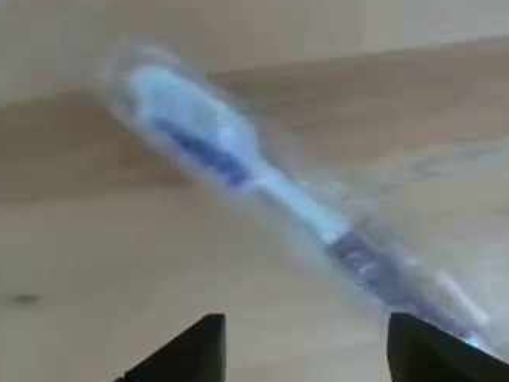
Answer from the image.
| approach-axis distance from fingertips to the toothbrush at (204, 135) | 22 millimeters |
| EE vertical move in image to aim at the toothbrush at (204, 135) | up |
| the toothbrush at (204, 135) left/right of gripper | left |
